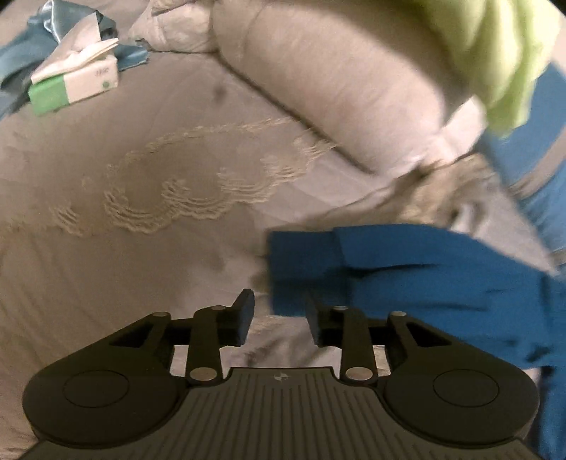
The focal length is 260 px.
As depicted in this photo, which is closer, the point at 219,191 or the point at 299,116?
the point at 219,191

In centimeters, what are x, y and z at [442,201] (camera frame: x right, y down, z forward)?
(19.6, -4.1, 27.4)

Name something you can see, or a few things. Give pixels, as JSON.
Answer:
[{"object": "dark blue long-sleeved cotton sweatshirt", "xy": [407, 269]}]

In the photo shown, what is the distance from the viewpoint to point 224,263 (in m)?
0.20

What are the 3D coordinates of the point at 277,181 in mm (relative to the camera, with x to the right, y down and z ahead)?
(-4, -52, 250)

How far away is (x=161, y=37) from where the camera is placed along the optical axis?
0.953 ft

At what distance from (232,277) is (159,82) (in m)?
0.27

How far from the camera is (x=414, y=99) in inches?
8.13

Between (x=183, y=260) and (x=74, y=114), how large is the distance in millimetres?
239

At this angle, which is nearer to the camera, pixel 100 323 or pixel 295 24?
pixel 100 323

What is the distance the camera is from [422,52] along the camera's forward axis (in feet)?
0.54

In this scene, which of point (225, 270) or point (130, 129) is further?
point (130, 129)

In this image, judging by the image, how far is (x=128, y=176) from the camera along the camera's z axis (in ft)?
0.63

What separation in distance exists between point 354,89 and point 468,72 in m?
0.12

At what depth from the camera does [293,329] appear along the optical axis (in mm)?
188

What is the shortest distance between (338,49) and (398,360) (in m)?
0.26

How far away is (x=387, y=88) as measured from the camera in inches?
8.33

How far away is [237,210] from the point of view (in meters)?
0.22
